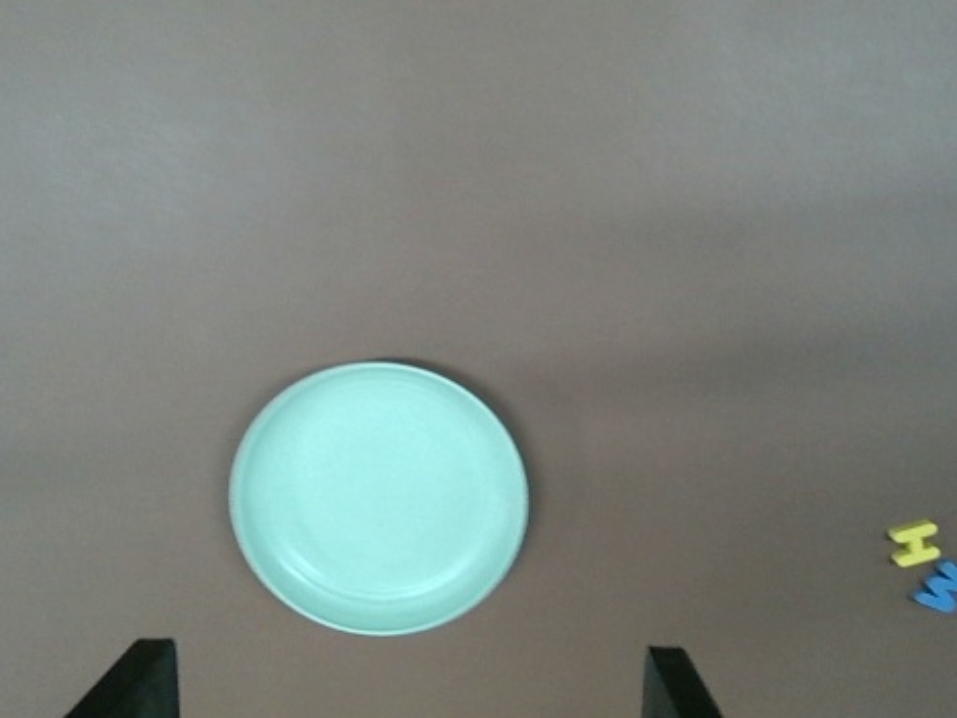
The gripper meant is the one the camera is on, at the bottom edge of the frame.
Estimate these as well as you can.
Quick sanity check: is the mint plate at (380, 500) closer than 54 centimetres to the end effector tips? yes
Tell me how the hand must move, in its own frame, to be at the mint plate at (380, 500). left: 4.9 centimetres, down: 5.3 centimetres and forward: 39.2 centimetres
